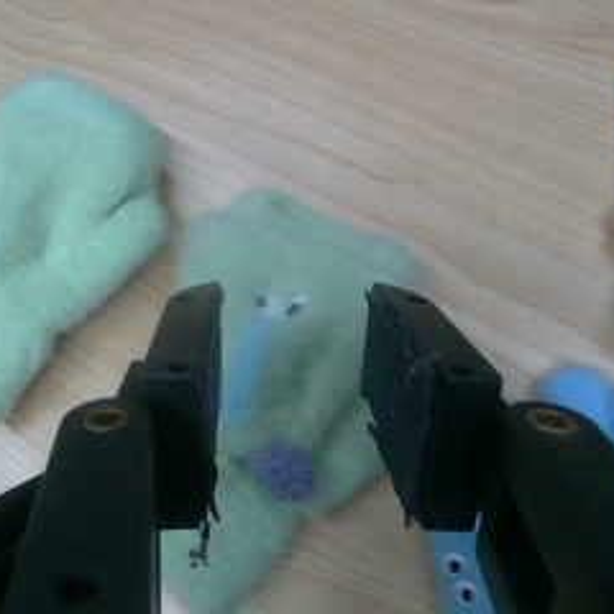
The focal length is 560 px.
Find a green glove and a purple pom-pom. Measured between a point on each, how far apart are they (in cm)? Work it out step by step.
Green glove: pixel (55, 226), depth: about 17.7 cm
Purple pom-pom: pixel (282, 466), depth: about 14.2 cm
Gap across the image: about 9.7 cm
Depth gap = 17.7 - 14.2 = 3.5 cm
Distance = sqrt(gap across the image^2 + depth gap^2) = sqrt(9.7^2 + 3.5^2) = 10.3 cm
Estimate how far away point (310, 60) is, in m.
0.212
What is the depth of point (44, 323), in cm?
16.8
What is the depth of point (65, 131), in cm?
18.0
